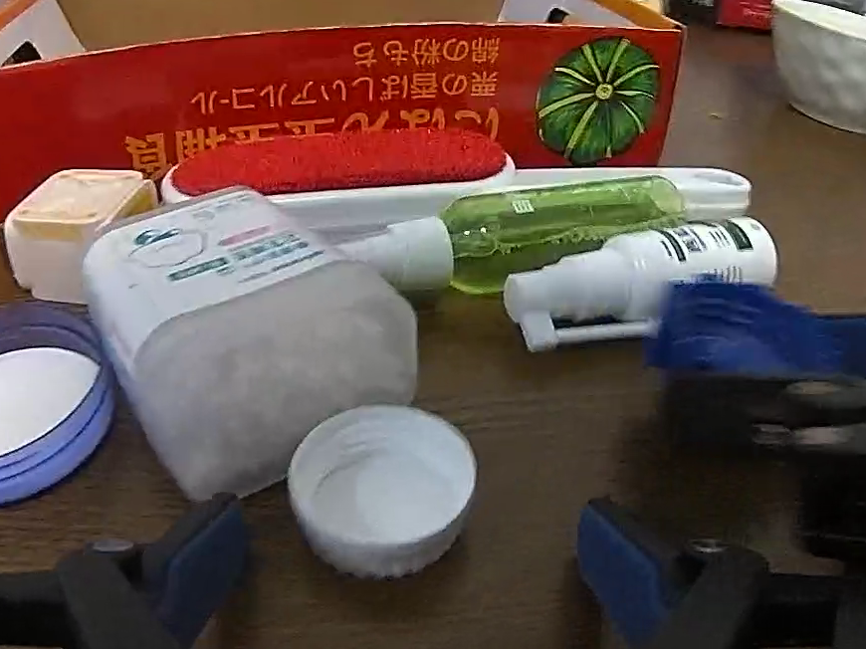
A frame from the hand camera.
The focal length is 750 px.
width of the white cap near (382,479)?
roughly 1.5in
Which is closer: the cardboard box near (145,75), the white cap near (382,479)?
the white cap
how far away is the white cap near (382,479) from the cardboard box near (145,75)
roughly 7.2in
